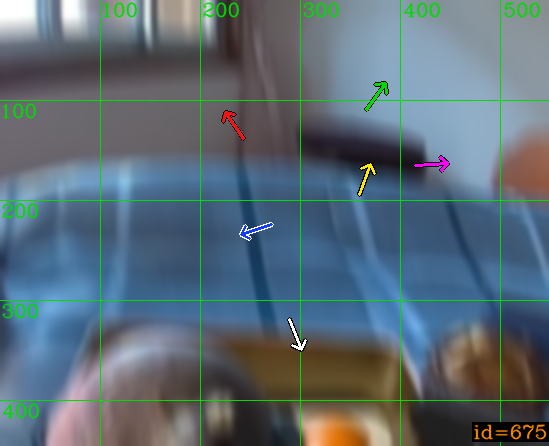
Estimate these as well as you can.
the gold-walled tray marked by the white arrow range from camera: 0.8 ft
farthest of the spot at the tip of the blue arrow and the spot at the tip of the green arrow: the spot at the tip of the green arrow
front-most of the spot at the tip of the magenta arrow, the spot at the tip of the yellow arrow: the spot at the tip of the yellow arrow
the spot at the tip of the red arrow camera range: 7.7 ft
